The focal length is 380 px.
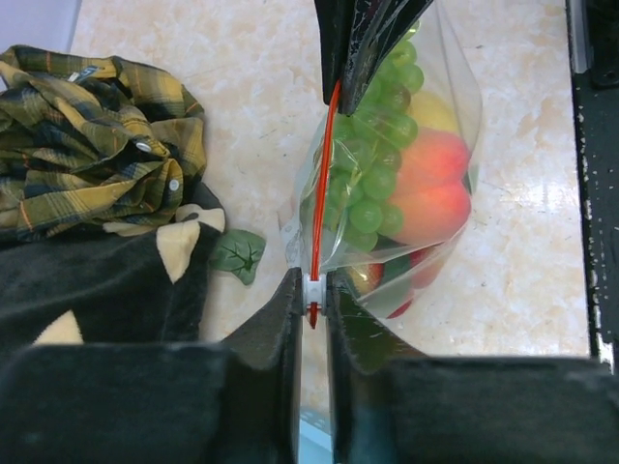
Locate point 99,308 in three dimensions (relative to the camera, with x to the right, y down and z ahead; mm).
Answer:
(-188, 67, 327)

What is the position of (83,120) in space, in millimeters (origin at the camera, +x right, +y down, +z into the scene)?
(-211, -103, 343)

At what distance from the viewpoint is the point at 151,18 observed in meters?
0.575

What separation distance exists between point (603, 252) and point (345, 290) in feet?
1.084

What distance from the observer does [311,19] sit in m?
0.488

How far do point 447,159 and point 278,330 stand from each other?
16.2 cm

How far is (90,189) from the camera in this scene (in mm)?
309

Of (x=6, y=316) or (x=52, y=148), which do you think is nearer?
(x=6, y=316)

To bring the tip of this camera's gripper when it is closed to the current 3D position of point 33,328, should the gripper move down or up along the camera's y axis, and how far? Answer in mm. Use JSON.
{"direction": "down", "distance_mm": 59}

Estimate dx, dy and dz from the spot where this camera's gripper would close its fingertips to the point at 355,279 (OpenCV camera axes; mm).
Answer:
(22, 7, 59)

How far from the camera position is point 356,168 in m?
0.191

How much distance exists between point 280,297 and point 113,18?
2.238ft

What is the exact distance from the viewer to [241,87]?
49.7cm

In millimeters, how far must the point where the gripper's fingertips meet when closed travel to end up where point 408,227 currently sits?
87

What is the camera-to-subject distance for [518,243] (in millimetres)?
361

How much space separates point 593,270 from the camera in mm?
338

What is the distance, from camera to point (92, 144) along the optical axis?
0.354 meters

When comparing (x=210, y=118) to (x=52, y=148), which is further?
(x=210, y=118)

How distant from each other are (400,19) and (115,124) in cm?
27.8

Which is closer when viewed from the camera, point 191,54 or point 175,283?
point 175,283

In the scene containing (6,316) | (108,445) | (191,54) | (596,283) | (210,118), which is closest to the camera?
(108,445)

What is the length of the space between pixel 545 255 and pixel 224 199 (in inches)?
13.85

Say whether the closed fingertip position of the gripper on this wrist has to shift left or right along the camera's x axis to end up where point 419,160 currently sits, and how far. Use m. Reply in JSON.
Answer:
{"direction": "right", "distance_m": 0.057}

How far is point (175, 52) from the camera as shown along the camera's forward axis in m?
0.544

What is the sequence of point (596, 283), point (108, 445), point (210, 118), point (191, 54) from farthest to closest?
point (191, 54) → point (210, 118) → point (596, 283) → point (108, 445)

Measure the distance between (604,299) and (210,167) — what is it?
441mm

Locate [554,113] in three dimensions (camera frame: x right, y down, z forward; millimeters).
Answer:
(242, -120, 376)
